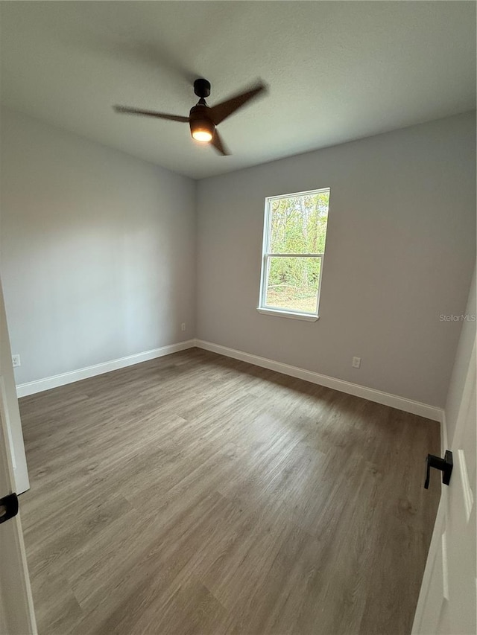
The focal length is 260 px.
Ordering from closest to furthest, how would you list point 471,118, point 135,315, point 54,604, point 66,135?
1. point 54,604
2. point 471,118
3. point 66,135
4. point 135,315

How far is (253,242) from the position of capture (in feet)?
11.5

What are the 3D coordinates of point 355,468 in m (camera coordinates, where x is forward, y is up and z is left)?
(1.85, -1.10, -0.85)

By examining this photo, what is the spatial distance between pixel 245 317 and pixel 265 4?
2.94 metres

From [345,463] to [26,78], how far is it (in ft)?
12.2

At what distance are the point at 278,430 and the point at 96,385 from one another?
2.14 meters

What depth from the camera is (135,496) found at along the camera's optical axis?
1569mm

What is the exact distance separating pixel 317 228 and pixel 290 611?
3109 millimetres

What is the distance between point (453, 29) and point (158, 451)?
127 inches

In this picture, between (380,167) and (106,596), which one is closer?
(106,596)

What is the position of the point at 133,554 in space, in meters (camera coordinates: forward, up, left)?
(1.25, -1.17, 0.52)

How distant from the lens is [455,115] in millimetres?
2133

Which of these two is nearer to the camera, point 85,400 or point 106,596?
point 106,596

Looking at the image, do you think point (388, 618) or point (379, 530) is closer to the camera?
point (388, 618)

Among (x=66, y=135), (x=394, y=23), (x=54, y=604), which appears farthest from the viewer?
(x=66, y=135)

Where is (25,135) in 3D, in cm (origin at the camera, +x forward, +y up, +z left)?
(241, 171, 200)

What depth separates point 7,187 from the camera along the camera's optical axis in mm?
2363

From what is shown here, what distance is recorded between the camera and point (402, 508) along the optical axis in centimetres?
154

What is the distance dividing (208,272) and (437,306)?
2.97 meters

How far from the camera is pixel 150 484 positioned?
1.66 metres

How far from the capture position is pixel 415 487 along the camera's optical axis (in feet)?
5.54

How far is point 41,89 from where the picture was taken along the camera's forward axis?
79.2 inches

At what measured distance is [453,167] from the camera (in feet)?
7.14
